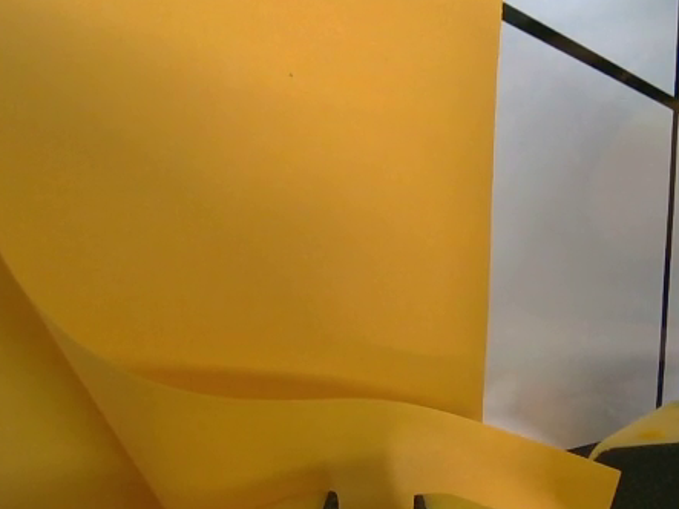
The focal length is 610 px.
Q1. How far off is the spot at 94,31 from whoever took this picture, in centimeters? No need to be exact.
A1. The camera is 8 centimeters from the spot at 94,31.

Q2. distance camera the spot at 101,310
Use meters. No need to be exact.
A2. Somewhere near 0.08 meters.

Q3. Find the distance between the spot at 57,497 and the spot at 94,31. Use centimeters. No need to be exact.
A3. Around 6 centimeters, point to point.

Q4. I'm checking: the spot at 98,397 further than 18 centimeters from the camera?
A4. No

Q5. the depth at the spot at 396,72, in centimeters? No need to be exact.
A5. I'd estimate 11 centimeters.

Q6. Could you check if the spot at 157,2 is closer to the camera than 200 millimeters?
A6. Yes

